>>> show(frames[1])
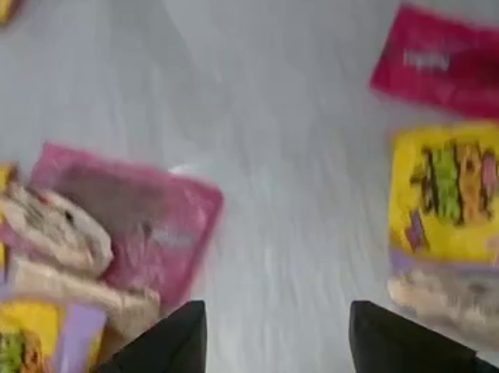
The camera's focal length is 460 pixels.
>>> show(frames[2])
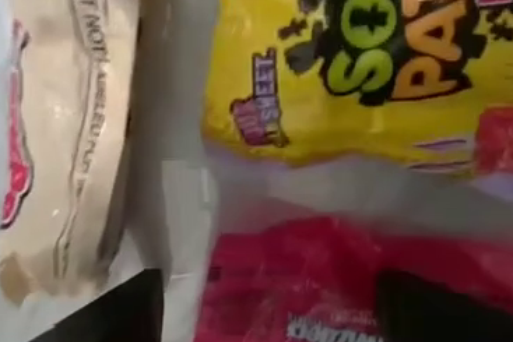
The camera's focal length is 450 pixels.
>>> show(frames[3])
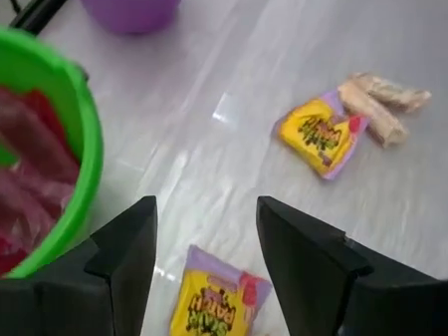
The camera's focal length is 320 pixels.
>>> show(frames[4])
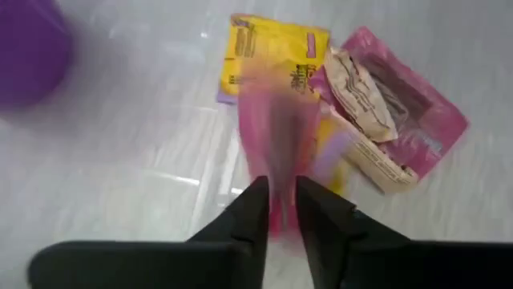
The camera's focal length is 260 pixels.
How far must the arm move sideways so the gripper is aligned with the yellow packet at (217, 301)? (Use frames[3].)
1.8 cm right
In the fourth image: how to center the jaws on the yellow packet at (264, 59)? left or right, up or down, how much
0.6 cm left, 5.0 cm up
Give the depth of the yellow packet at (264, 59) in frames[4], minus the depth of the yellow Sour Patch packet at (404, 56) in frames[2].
13.2 cm
